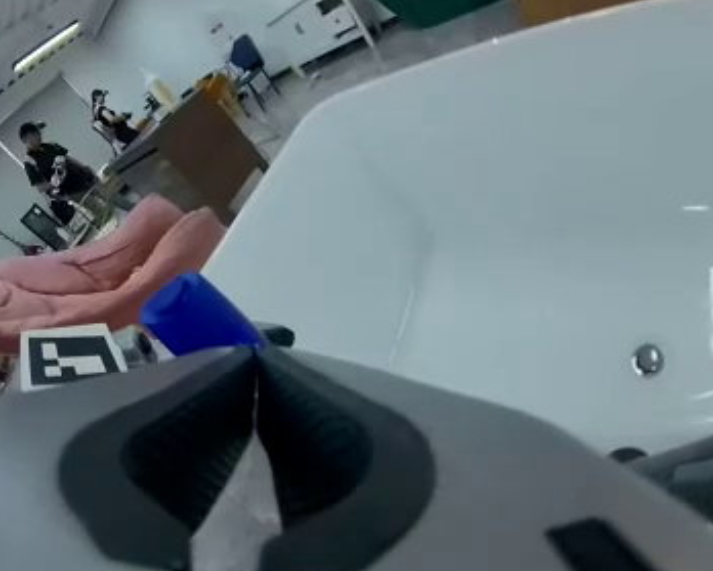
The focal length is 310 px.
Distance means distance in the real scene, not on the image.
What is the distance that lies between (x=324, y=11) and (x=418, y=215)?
274.3cm

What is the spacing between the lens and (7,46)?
130.8 cm

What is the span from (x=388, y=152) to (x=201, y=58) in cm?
435.4

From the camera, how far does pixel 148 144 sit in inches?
44.24

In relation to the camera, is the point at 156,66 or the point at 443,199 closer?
the point at 443,199

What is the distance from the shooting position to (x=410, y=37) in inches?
85.89

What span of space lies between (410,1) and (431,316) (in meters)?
2.569

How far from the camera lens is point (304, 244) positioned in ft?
2.143

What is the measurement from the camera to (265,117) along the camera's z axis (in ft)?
8.925

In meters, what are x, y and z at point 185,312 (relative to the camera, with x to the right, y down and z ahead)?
(-0.106, 0.022, 0.180)

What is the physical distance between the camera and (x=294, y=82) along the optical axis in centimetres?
299.2

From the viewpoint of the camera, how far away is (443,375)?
0.712 metres

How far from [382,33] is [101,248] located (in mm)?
3292

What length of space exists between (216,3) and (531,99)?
412.0cm

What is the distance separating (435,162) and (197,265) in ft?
2.069

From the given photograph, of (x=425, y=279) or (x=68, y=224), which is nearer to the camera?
(x=425, y=279)

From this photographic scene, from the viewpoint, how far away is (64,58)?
244.9cm

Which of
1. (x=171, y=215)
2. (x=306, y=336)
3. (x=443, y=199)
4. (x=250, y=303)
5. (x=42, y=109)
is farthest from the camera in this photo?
(x=42, y=109)

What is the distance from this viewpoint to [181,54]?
3166 mm

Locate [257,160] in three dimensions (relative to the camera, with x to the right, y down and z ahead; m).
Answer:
(-0.561, -0.717, 1.626)

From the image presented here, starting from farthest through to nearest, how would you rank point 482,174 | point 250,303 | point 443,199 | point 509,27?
point 509,27 → point 443,199 → point 482,174 → point 250,303

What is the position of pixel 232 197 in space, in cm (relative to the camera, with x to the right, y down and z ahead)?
(-66.6, -46.5, 154.0)

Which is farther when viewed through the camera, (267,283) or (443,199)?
(443,199)
